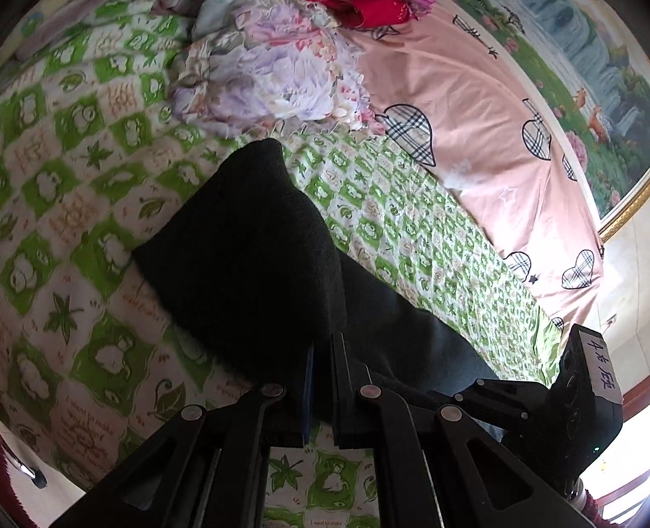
the spot at pixel (177, 228) depth estimate ... 14.6 cm
Euclidean the spot at pixel (368, 486)–the spot at pixel (264, 218) ... 20.3 cm
the spot at pixel (368, 486) camera distance ... 14.1 cm
the spot at pixel (309, 159) z-depth ... 33.5 cm
the spot at pixel (411, 266) / the spot at pixel (370, 76) distance ... 47.6 cm
